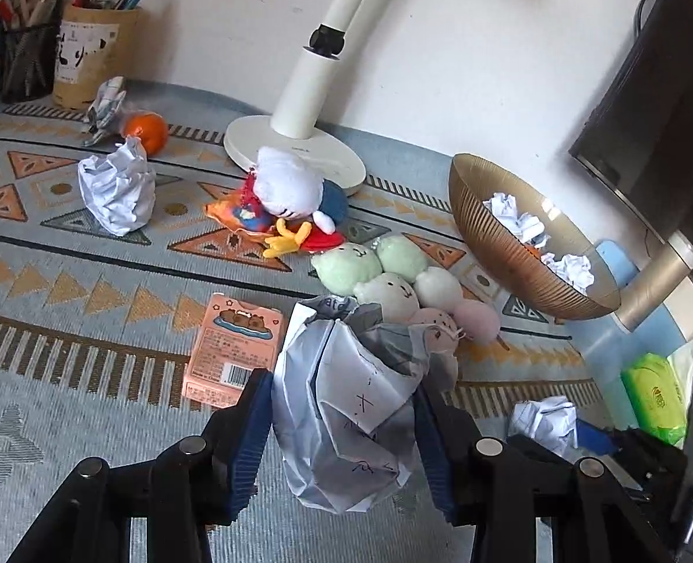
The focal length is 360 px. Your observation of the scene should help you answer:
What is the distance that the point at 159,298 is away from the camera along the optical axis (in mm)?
174

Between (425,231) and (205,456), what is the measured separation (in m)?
0.320

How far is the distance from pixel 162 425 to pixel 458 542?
156 millimetres

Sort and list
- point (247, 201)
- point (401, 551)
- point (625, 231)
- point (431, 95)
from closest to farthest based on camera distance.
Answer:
point (401, 551) → point (247, 201) → point (431, 95) → point (625, 231)

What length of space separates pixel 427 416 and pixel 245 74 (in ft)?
1.335

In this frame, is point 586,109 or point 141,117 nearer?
point 141,117

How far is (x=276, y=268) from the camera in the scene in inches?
9.01

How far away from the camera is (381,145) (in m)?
0.443

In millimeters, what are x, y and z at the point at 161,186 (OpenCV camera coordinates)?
(-137, -71, 237)

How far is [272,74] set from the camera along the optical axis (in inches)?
14.20

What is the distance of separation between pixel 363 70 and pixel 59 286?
0.378 meters

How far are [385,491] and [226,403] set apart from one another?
3.16 inches

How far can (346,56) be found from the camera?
0.355 m

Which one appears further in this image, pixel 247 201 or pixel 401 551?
pixel 247 201

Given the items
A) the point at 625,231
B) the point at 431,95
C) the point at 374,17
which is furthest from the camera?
the point at 625,231

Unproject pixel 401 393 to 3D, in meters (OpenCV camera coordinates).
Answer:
(0.014, 0.029, 0.090)

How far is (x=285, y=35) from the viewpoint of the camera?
0.327 metres

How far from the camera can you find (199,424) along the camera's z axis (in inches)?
5.46

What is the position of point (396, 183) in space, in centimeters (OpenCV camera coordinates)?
(5.9, -11.6, 41.2)

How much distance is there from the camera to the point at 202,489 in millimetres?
64

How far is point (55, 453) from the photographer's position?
0.097m

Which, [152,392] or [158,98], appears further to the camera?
[158,98]

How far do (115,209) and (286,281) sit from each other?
0.379 ft
